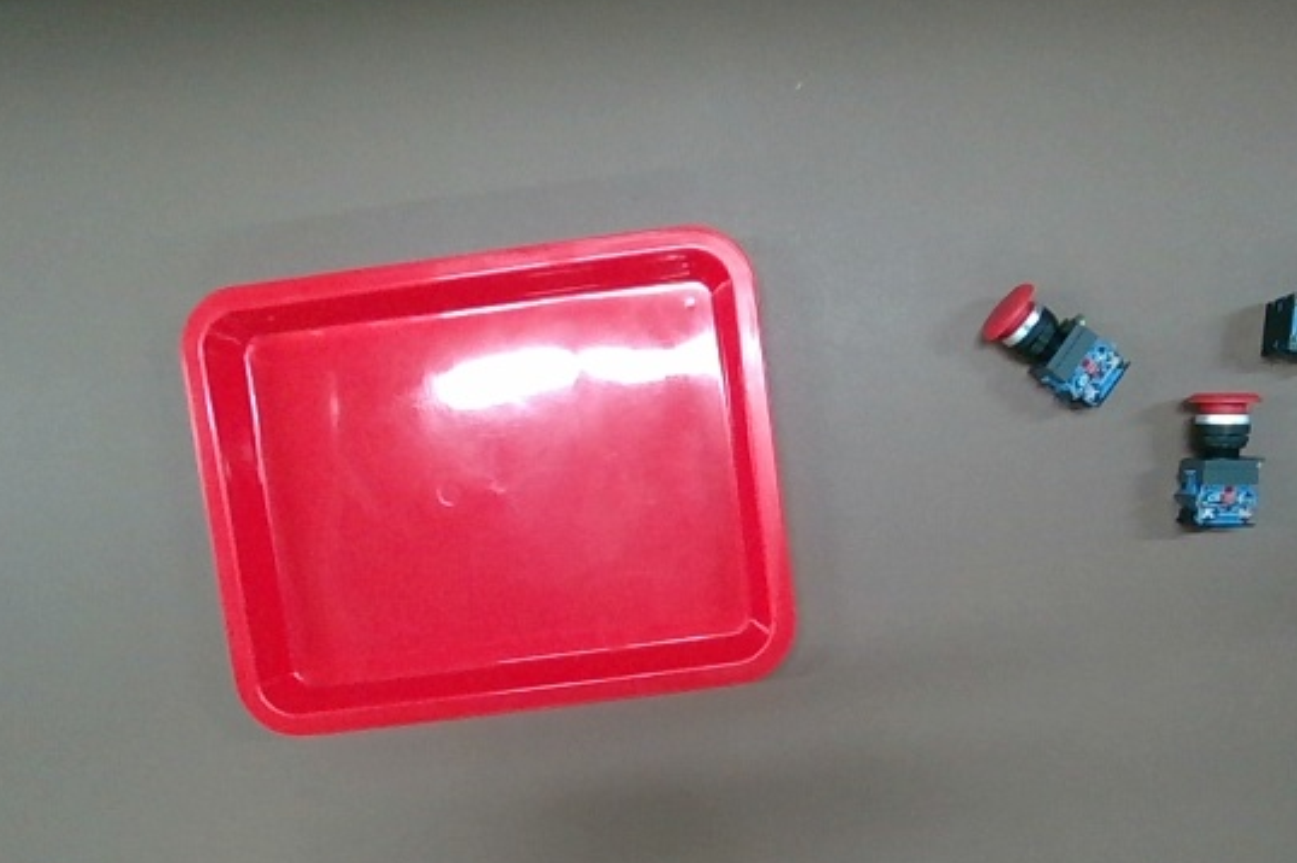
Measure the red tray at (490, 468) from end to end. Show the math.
Real span ≈ 32.9 cm
Edge pixels: (208, 519), (773, 446)
Span in pixels = √((773 − 208)² + (519 − 446)²) = 570 px
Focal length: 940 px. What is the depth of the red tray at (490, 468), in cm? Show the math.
Depth = focal length × real span ÷ span in pixels = 940 × 32.9 ÷ 570 = 54.3 cm
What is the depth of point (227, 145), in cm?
54.9
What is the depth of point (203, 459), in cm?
53.7
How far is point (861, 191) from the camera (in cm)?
55.0
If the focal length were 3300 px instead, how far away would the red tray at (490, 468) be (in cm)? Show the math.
Depth = focal length × real span ÷ span in pixels = 3300 × 32.9 ÷ 570 = 190.5 cm
